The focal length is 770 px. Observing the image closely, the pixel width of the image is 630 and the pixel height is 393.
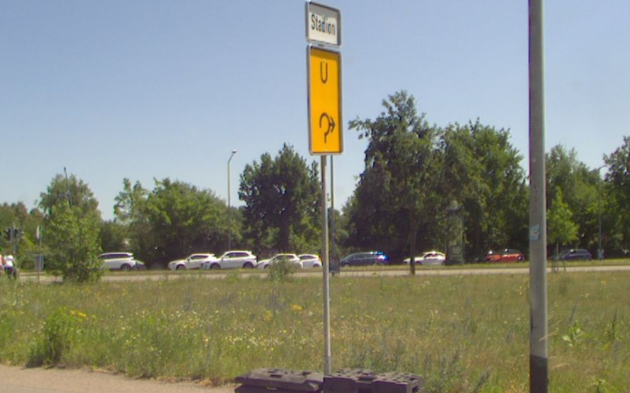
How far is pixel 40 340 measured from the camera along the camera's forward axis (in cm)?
1024

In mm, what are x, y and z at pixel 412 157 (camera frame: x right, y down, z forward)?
(5493, -2112, 44937)

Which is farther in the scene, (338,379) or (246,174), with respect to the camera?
(246,174)

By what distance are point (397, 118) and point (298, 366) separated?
3960 centimetres

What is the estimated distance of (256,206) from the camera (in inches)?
2810

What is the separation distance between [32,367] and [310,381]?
435 centimetres

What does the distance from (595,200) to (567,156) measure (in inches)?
229

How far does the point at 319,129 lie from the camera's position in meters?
6.99

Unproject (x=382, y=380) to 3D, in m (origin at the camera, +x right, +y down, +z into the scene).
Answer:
(0.57, 1.53, 6.59)

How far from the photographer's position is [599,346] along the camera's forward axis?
1011 cm

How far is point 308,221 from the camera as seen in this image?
79040 millimetres

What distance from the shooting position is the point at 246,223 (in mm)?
71308

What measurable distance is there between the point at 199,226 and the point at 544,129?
6267 cm

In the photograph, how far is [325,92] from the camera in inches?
280

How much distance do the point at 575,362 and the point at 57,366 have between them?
21.0 feet

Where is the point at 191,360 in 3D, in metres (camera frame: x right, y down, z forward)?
(-1.41, 1.79, 8.55)

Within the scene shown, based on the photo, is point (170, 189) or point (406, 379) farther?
point (170, 189)

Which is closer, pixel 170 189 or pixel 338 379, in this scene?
pixel 338 379

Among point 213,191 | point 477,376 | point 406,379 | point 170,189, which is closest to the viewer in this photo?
point 406,379

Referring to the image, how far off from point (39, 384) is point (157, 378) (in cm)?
131

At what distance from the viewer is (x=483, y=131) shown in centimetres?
7466

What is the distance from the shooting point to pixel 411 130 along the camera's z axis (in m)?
48.0

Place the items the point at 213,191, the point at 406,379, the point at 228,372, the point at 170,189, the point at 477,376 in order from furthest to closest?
the point at 213,191, the point at 170,189, the point at 228,372, the point at 477,376, the point at 406,379
